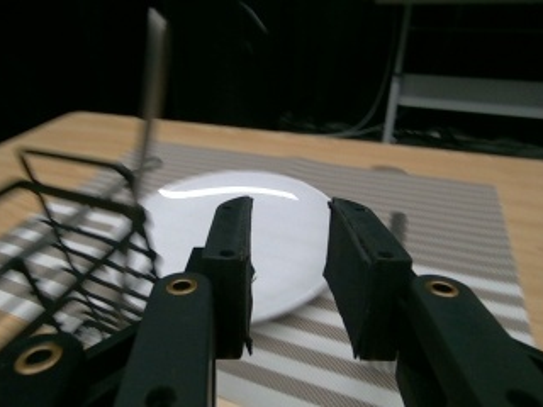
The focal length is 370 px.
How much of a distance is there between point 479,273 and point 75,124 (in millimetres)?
602

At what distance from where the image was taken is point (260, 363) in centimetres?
23.0

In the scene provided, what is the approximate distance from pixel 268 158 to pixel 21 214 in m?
0.283

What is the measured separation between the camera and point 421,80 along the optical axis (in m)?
1.652

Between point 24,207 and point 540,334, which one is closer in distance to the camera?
point 540,334

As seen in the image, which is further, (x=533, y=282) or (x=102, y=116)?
(x=102, y=116)

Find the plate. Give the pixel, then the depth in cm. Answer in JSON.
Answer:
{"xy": [189, 204], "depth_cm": 37.2}

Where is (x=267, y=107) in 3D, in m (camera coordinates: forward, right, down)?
(1.913, -0.023, -0.497)

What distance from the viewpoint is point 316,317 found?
258 mm

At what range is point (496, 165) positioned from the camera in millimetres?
428

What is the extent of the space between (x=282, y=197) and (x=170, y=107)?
4.387ft

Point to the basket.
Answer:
(78,229)

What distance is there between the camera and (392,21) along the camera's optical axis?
1.740m

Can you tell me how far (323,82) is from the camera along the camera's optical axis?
6.687 feet

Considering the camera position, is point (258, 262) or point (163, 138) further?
point (163, 138)

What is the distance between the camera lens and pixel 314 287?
0.254 m

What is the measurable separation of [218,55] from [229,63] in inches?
2.24

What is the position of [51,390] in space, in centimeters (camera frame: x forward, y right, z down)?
(4.8, -2.9, 2.5)

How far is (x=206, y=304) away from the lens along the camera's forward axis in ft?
0.208
